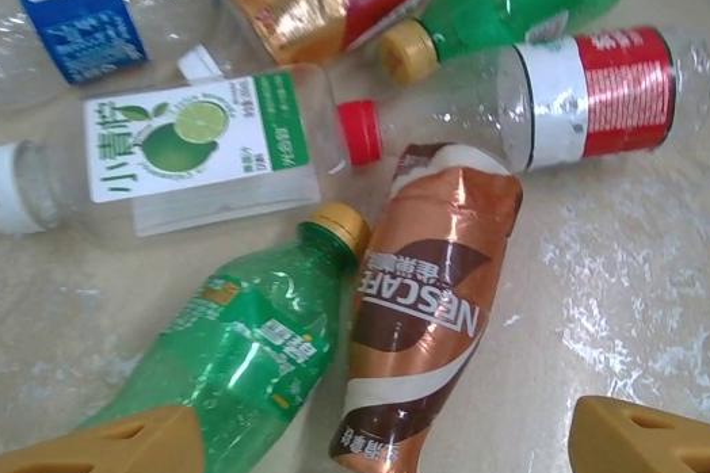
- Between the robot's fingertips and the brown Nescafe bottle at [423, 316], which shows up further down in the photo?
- The robot's fingertips are further down in the photo.
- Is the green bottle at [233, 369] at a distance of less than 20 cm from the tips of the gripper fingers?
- yes
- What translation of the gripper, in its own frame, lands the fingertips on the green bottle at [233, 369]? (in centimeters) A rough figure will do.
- It's 5 cm left, 5 cm down and 7 cm forward in the gripper's frame.
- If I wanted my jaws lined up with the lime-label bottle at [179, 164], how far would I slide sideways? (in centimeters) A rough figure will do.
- It's 9 cm left.
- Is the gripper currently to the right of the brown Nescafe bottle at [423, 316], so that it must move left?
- no
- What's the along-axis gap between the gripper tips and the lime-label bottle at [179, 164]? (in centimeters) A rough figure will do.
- I'd say 15 cm.
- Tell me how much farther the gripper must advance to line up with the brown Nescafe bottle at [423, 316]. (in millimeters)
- It's 94 mm.
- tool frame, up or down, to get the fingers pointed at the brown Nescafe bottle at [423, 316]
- It's down in the gripper's frame.
